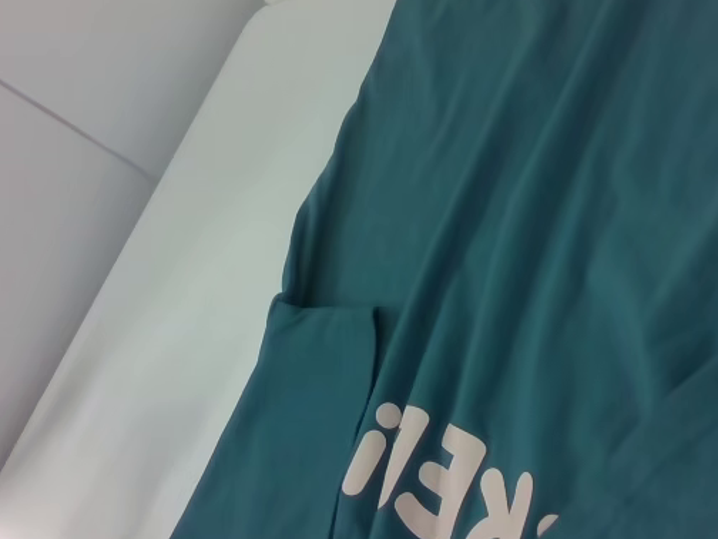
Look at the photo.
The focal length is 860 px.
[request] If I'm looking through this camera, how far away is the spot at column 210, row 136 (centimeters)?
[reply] I'd estimate 87.9 cm.
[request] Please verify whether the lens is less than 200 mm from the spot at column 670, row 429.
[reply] No
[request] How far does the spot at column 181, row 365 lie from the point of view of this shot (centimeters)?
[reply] It's 68.2 cm away.
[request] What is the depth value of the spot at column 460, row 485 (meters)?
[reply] Estimated at 0.388 m.
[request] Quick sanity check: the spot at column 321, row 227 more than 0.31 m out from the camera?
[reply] Yes
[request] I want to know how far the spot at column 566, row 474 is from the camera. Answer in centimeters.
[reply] About 34.9 cm from the camera.
